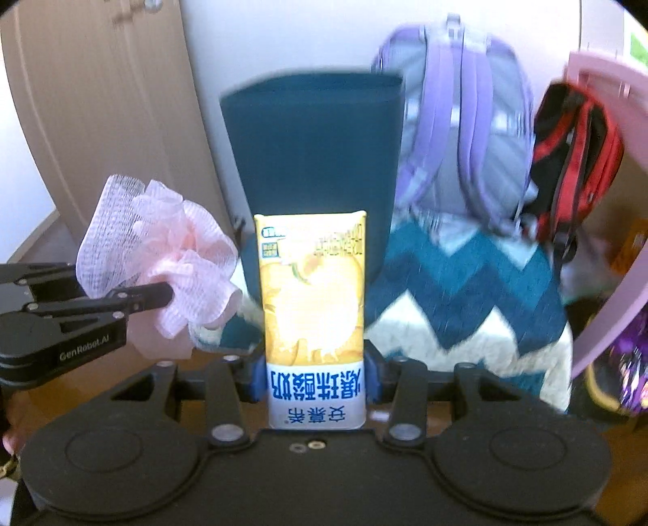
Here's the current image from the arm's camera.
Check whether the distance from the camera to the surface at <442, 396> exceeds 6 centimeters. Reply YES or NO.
YES
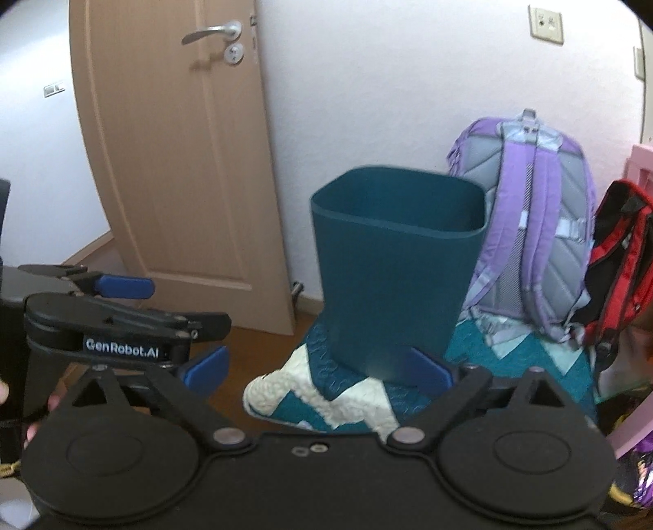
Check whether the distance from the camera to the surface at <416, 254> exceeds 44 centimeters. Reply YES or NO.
NO
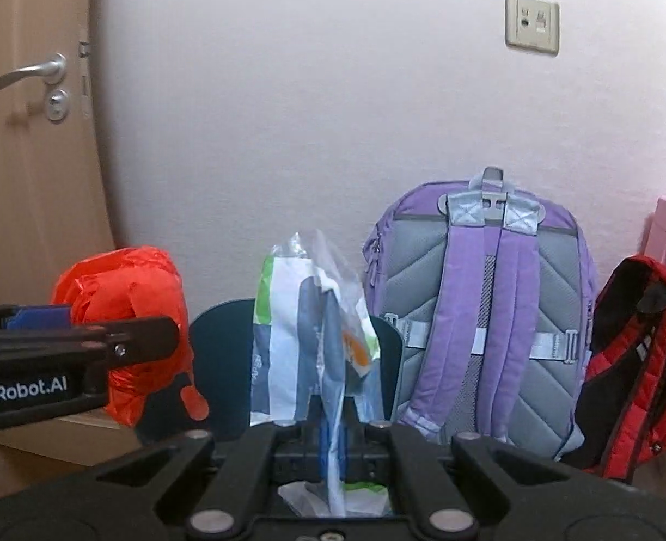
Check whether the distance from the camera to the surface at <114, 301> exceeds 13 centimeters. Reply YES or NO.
YES
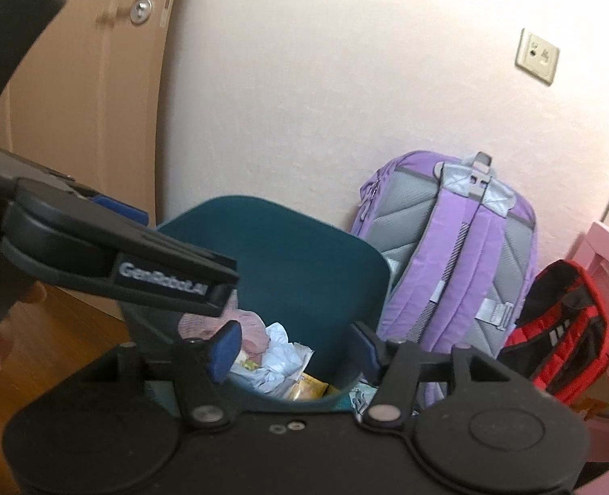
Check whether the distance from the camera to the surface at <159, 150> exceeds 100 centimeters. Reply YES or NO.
NO
